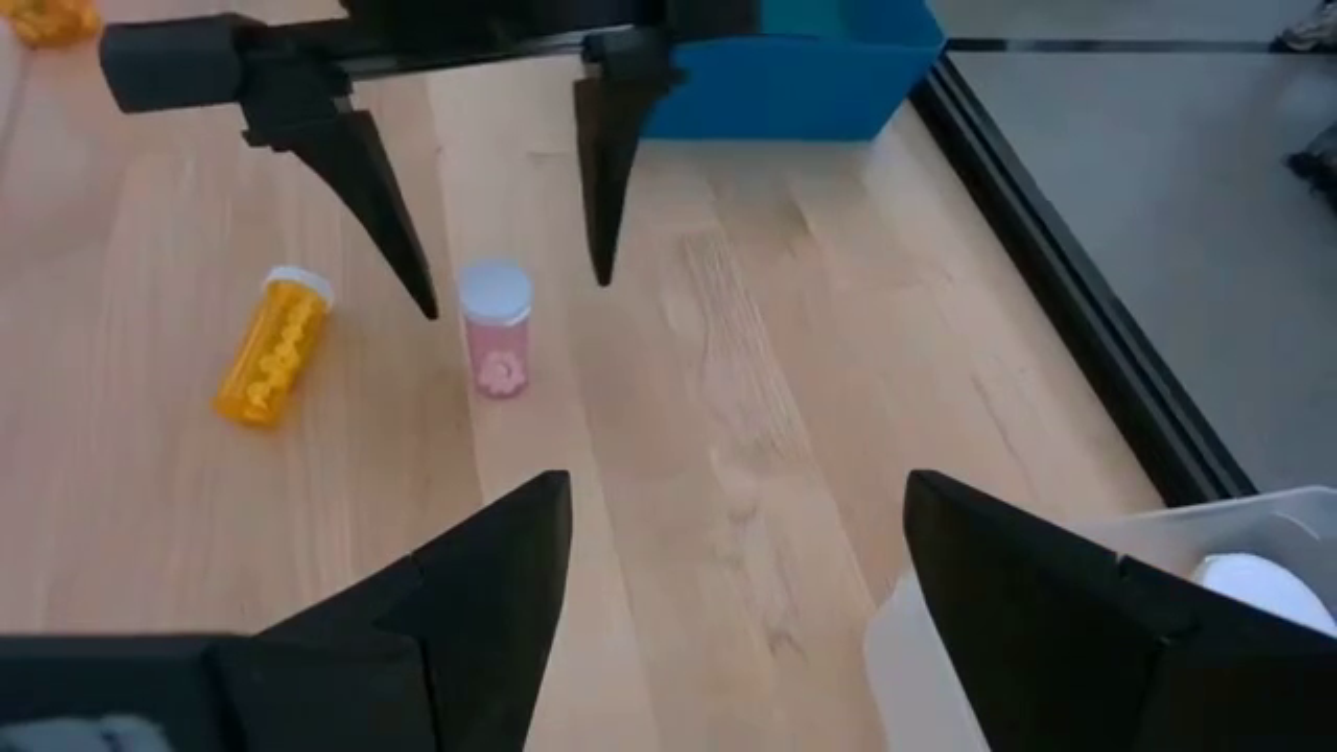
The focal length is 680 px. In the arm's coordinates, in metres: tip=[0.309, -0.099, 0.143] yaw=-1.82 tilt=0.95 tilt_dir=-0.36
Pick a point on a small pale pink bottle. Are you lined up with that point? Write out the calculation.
Small pale pink bottle: pixel (494, 280)
Going straight down, the gripper lands at: (637, 671)
Gap right in the image ≈ -0.061 m
Gap up in the image ≈ 0.117 m
Image right, in the arm's axes = (cos(yaw), sin(yaw)) = (cos(-1.82), sin(-1.82)) = (-0.247, -0.969)
Image up, in the arm's axes = (-sin(yaw), cos(yaw)) = (0.969, -0.247)
Move = gap right × image right + gap up × image up = -0.061 × (-0.247, -0.969) + 0.117 × (0.969, -0.247) = (0.128, 0.030) m
New position = tip + move = (0.309, -0.099) + (0.128, 0.030) = (0.437, -0.069) m
Distance to move = √(0.128² + 0.030²) = 0.131 m
Lined up (within 0.02 m)? 0.131 ≥ 0.02, so no
